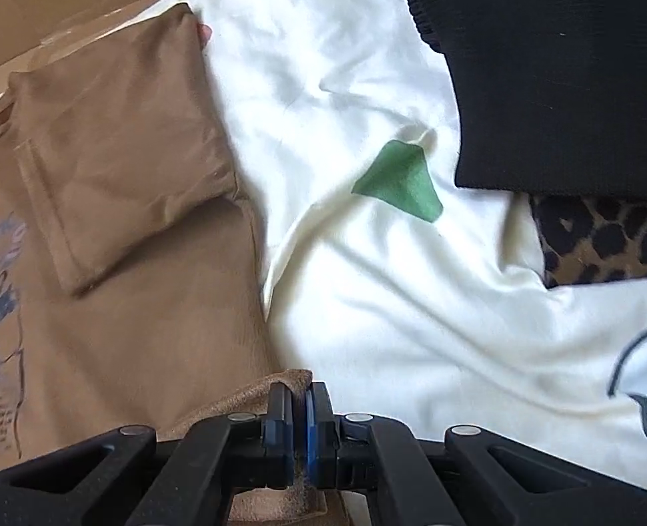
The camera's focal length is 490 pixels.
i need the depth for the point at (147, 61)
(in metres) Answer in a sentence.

The z-distance from the camera to the point at (147, 61) is 0.364 m.

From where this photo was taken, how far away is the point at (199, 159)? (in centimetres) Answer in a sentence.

Measured from the camera, the point at (199, 159) is 30.3 cm away.

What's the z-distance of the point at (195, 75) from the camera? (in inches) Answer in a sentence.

From the lens, the point at (195, 75) is about 13.4 in away.

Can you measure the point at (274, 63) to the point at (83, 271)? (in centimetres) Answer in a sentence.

Going straight from the point at (274, 63) to the point at (83, 271) covers 19.1 cm.

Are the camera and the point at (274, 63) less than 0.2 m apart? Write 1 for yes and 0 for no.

0

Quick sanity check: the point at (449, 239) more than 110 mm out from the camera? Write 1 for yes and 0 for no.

1

